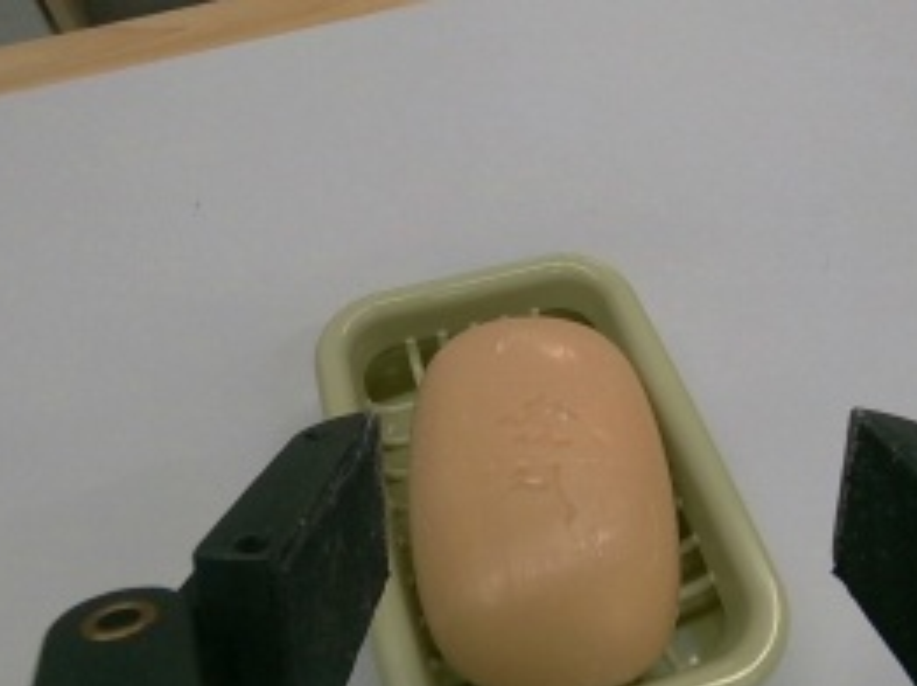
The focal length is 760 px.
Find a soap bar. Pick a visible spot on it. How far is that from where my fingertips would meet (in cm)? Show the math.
Where the fingertips would meet: pixel (597, 470), depth ≈ 11.4 cm
Soap bar: pixel (540, 477), depth ≈ 15.5 cm
Forward = object depth − fingertip depth = 15.5 − 11.4 = 4.1 cm
Right of the fingertips ≈ -0.8 cm
Down from the fingertips ≈ 0.4 cm
Total distance = √(forward² + right² + down²) = √(4.1² + (-0.8)² + 0.4²) = 4.2 cm
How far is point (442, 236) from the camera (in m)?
0.252
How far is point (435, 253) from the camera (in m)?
0.248
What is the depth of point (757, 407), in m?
0.220
